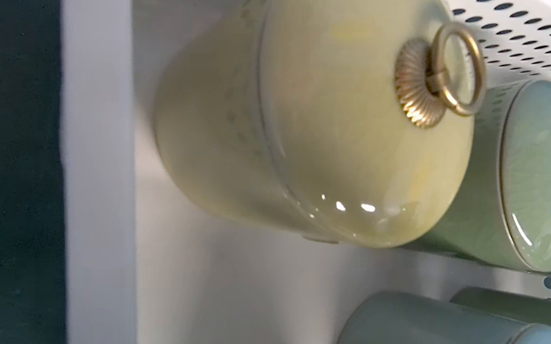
<question>In terms of depth, which comes first from the camera: the spot at (335, 308) or the spot at (418, 165)?
[A] the spot at (335, 308)
[B] the spot at (418, 165)</question>
<answer>B</answer>
<question>Estimate depth: the spot at (182, 280).
[A] 33 centimetres
[B] 67 centimetres
[C] 8 centimetres
[D] 16 centimetres</question>
<answer>D</answer>
<question>In terms of distance from the camera, does the spot at (126, 29) exceed the spot at (202, 225)?
[A] Yes
[B] No</question>
<answer>B</answer>
<question>What distance is there between the spot at (355, 282) and the spot at (202, 225)?
[A] 3 centimetres
[B] 5 centimetres
[C] 9 centimetres</question>
<answer>C</answer>
<question>Is the spot at (520, 175) farther from the camera than the spot at (355, 282), or is it the other way around?
[A] the spot at (520, 175)
[B] the spot at (355, 282)</question>
<answer>B</answer>
